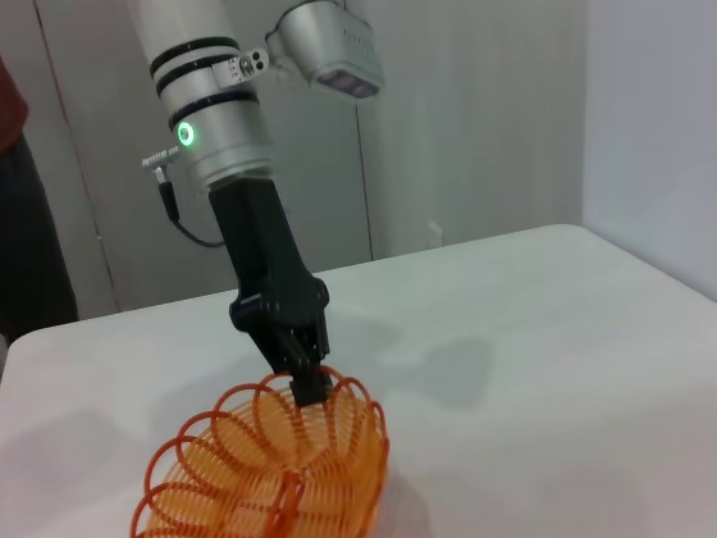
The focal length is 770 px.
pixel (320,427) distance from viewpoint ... 47.4cm.
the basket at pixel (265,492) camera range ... 45.7cm.
